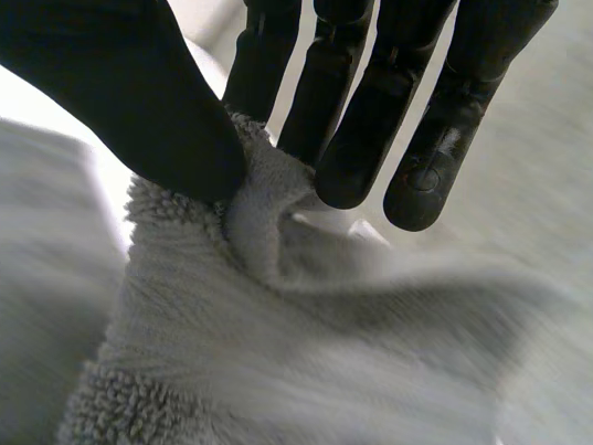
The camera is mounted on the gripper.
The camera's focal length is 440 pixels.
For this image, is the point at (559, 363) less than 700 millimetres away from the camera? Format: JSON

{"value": true}

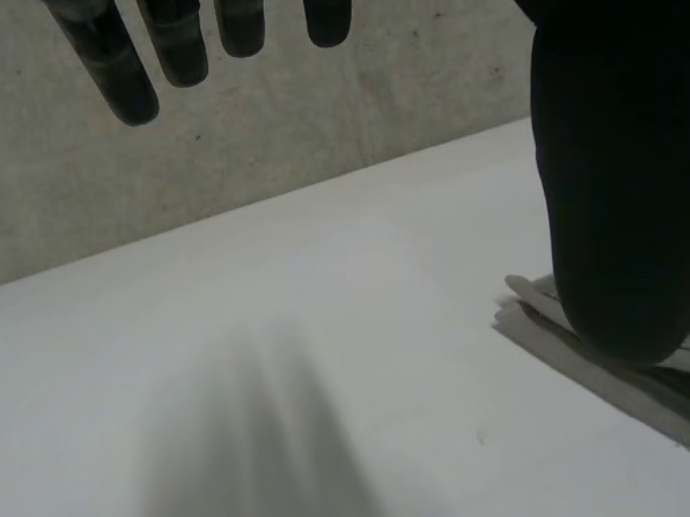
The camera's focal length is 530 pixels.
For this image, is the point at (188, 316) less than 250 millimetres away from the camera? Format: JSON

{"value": false}

